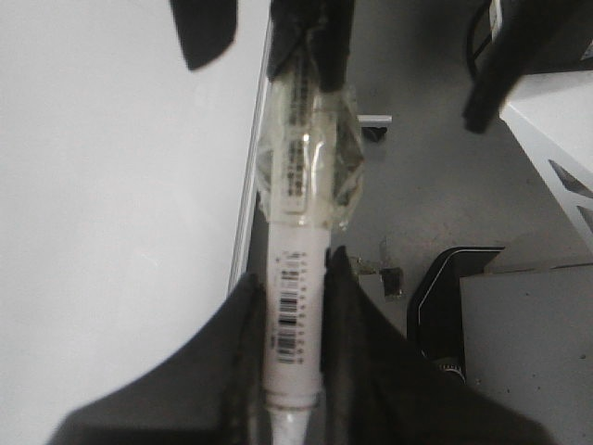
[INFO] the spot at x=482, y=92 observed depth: 0.12 m
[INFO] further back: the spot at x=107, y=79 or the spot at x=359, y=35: the spot at x=359, y=35
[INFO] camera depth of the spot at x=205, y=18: 0.12 m
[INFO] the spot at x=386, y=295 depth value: 1.06 m
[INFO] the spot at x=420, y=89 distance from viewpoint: 1.23 m
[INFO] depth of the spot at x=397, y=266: 1.08 m
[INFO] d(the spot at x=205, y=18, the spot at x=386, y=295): 1.00 m
